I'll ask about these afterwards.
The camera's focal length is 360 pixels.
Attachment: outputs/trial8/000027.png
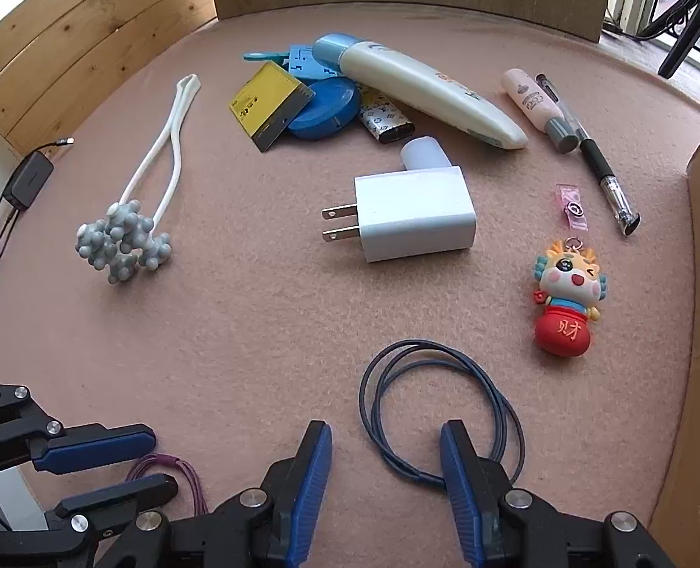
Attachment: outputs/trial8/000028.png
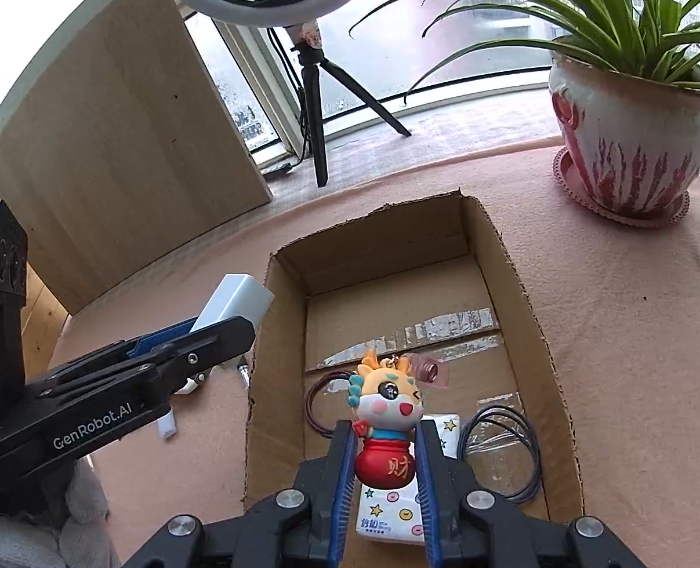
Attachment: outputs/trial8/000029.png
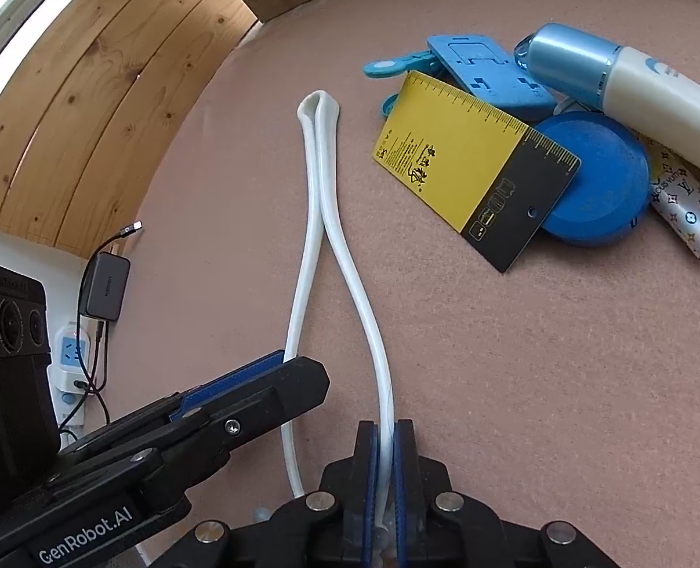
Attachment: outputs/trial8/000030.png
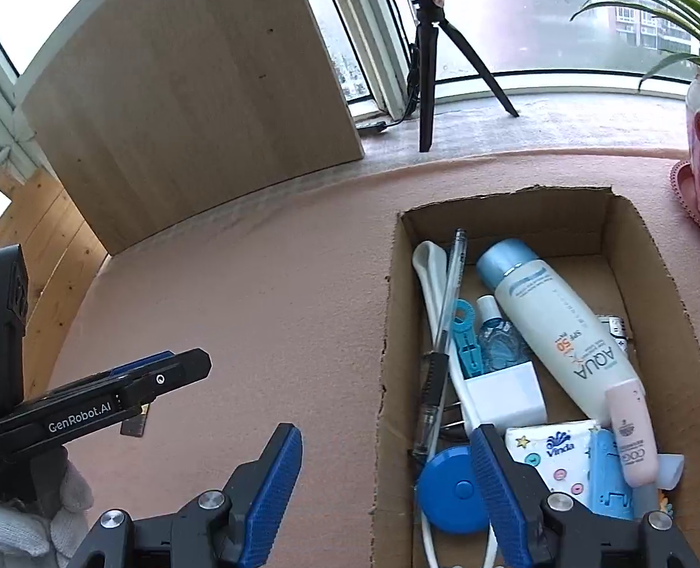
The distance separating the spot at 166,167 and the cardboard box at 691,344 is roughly 62.6 cm.
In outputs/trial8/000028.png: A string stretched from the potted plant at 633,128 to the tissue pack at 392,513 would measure 29.6 cm.
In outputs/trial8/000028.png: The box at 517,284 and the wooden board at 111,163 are 55.9 cm apart.
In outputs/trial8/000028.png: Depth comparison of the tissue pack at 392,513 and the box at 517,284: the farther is the box.
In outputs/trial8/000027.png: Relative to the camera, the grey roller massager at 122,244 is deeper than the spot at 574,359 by 4.2 cm.
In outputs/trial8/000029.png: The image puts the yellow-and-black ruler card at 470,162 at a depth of 12.5 cm.
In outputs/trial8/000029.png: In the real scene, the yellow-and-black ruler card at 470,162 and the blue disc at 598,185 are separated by 4.9 cm, point to point.
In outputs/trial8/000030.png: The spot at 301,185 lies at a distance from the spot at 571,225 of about 33.5 cm.
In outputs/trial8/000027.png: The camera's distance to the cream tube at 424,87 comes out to 16.7 cm.
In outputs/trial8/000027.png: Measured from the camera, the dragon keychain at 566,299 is 11.8 cm away.
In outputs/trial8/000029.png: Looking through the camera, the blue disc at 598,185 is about 9.1 cm away.
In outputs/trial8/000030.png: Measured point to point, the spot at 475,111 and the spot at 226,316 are 42.0 cm apart.
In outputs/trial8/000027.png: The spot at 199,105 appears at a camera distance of 27.3 cm.
